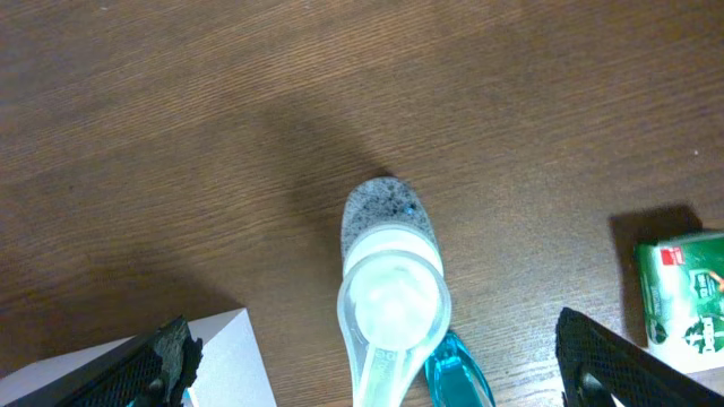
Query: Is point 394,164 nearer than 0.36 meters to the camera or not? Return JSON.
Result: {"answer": true}
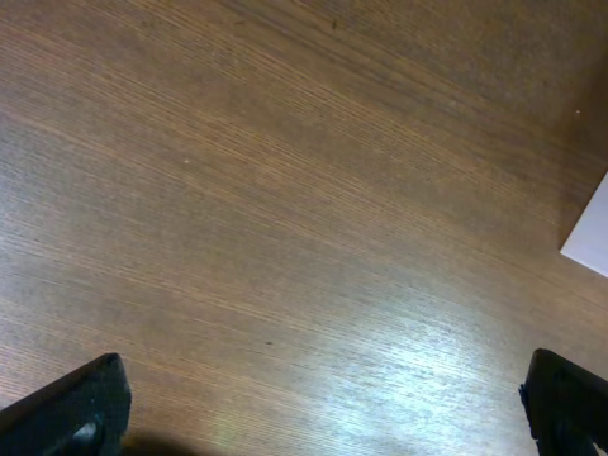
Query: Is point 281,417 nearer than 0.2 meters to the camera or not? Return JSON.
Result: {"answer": false}
